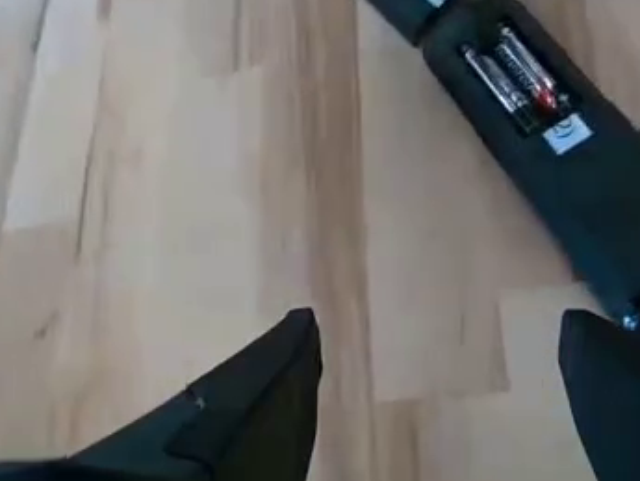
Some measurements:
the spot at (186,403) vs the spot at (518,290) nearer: The spot at (186,403)
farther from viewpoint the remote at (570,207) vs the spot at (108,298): The spot at (108,298)
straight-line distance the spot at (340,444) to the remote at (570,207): 10.5 centimeters
